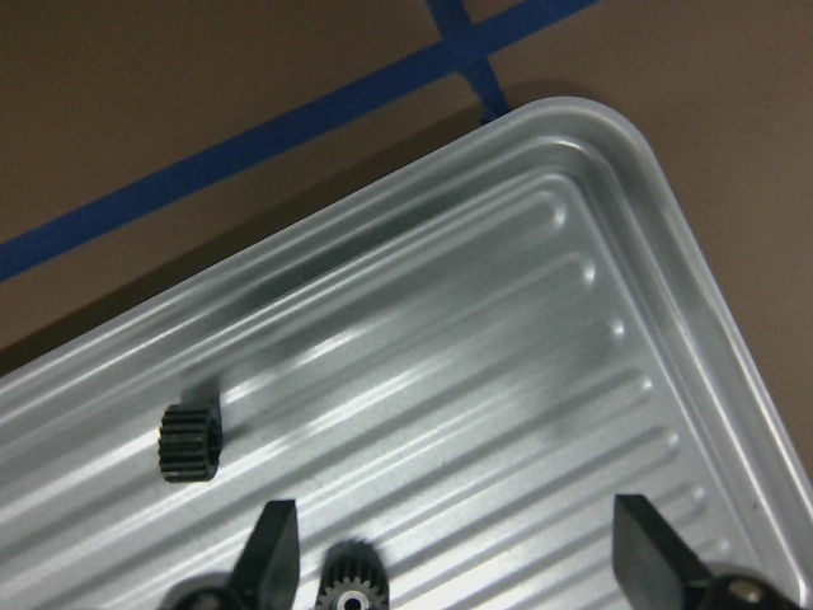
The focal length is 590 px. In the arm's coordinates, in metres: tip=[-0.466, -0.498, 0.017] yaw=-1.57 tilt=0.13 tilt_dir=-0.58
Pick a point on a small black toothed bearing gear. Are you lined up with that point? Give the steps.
Small black toothed bearing gear: pixel (191, 441)
Where the gripper would land: (442, 492)
Offset right in the picture ~ -0.069 m
Offset up in the picture ~ 0.023 m
Picture right, in the arm's axes = (cos(yaw), sin(yaw)) = (cos(-1.57), sin(-1.57)) = (0.001, -1.000)
Picture up, in the arm's axes = (-sin(yaw), cos(yaw)) = (1.000, 0.001)
Move = offset right * picture right + offset up * picture up = -0.069 * (0.001, -1.000) + 0.023 * (1.000, 0.001) = (0.023, 0.069) m
New position = tip + move = (-0.466, -0.498) + (0.023, 0.069) = (-0.443, -0.429) m
Distance to move = sqrt(0.023**2 + 0.069**2) = 0.073 m
Lined up (within 0.02 m)? 0.073 >= 0.02, so no
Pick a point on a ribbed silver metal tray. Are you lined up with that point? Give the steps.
Ribbed silver metal tray: pixel (489, 346)
Where the gripper would land: (442, 492)
Offset right in the picture ~ 0.015 m
Offset up in the picture ~ 0.045 m
Picture right, in the arm's axes = (cos(yaw), sin(yaw)) = (cos(-1.57), sin(-1.57)) = (0.001, -1.000)
Picture up, in the arm's axes = (-sin(yaw), cos(yaw)) = (1.000, 0.001)
Move = offset right * picture right + offset up * picture up = 0.015 * (0.001, -1.000) + 0.045 * (1.000, 0.001) = (0.045, -0.015) m
New position = tip + move = (-0.466, -0.498) + (0.045, -0.015) = (-0.421, -0.513) m
Distance to move = sqrt(0.045**2 + (-0.015)**2) = 0.047 m
Lined up (within 0.02 m)? 0.047 >= 0.02, so no
